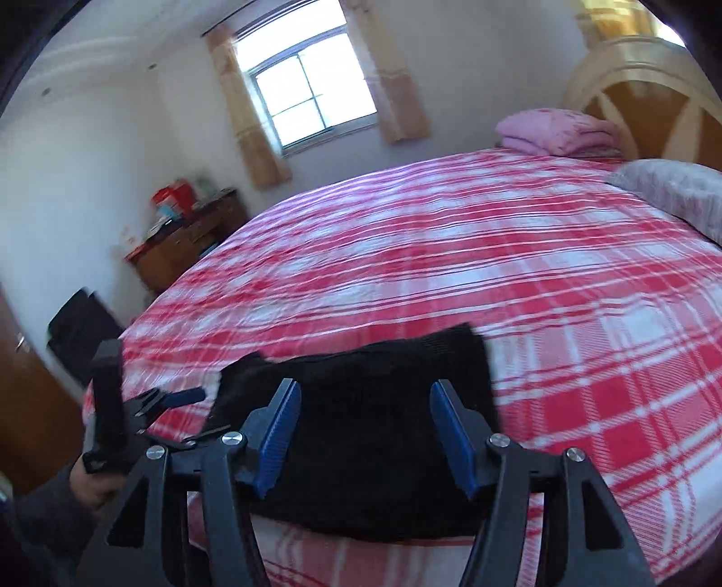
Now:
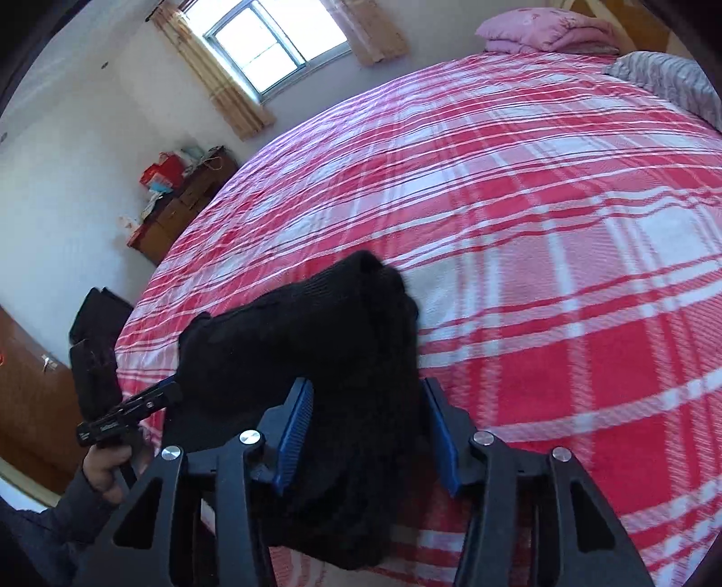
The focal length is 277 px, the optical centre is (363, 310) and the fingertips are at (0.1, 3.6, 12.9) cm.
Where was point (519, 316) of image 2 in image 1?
[550, 375]
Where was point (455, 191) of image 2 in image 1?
[492, 289]
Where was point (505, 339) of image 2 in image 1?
[542, 388]
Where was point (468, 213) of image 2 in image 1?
[507, 308]
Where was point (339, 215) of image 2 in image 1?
[390, 291]
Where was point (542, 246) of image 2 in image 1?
[560, 334]
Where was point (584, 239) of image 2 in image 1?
[586, 329]
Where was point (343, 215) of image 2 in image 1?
[393, 292]
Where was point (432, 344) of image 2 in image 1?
[496, 391]
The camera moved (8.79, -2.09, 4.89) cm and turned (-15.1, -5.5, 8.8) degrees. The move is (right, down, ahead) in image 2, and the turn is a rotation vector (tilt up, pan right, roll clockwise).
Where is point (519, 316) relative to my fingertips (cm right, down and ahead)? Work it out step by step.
Same point in image 1: (550, 375)
Lens distortion: too large to triangulate
Depth: about 11.2 cm
Right of the camera: about 7.1 cm
Down from the camera: about 0.3 cm
Offset = (right, down, depth) - fingertips = (7.1, 0.3, 11.2) - (0.1, 3.6, 12.9) = (7.0, -3.3, -1.7) cm
Between the fingers? no
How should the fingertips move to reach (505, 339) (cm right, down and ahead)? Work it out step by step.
Same point in image 1: (542, 388)
Lens distortion: too large to triangulate
Depth: about 11.0 cm
Right of the camera: about 6.2 cm
Down from the camera: about 1.3 cm
Offset = (right, down, depth) - fingertips = (6.2, 1.3, 11.0) - (0.1, 3.6, 12.9) = (6.1, -2.3, -1.9) cm
Between the fingers? no
